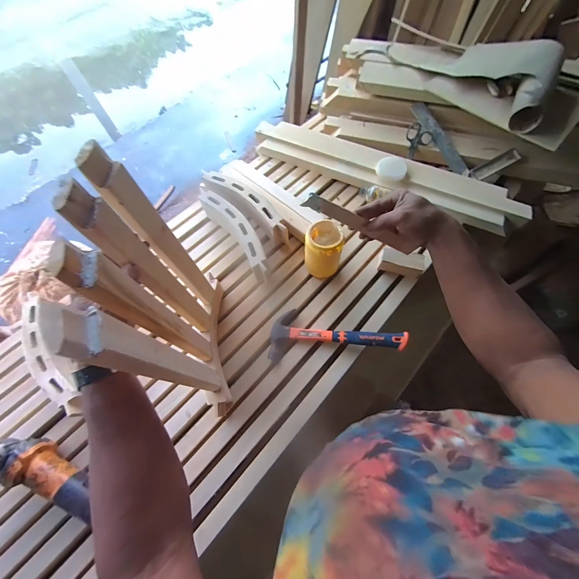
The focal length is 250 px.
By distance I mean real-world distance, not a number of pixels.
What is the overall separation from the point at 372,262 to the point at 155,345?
23.44 inches

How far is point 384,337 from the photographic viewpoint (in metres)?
0.57

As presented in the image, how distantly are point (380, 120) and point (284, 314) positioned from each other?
31.02 inches

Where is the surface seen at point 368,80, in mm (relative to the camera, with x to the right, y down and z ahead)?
(276, -728, 863)

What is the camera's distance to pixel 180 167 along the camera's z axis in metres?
2.33

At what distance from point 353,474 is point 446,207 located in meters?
0.79

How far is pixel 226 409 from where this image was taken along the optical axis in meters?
0.56

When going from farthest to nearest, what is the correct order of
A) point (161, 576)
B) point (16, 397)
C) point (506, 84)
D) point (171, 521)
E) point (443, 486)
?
point (506, 84) > point (16, 397) > point (171, 521) > point (161, 576) > point (443, 486)

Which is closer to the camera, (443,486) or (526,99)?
(443,486)

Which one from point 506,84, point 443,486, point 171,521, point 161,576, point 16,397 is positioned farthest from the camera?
point 506,84

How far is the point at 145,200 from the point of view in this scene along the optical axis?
13.35 inches

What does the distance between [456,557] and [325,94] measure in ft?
3.95

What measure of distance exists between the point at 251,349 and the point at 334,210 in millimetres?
406

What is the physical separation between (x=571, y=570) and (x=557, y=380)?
208 mm

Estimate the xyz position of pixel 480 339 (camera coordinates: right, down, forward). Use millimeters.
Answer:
(292, 77, 378)

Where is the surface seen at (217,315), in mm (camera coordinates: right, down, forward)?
(-189, 67, 646)

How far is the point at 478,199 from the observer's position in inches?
29.51

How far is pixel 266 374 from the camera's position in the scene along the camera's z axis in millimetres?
598

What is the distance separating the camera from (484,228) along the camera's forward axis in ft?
2.40

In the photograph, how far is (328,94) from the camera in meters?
0.94

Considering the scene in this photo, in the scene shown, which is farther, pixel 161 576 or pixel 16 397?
pixel 16 397

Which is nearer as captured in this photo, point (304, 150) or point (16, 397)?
point (16, 397)

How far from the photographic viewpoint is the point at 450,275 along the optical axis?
393mm
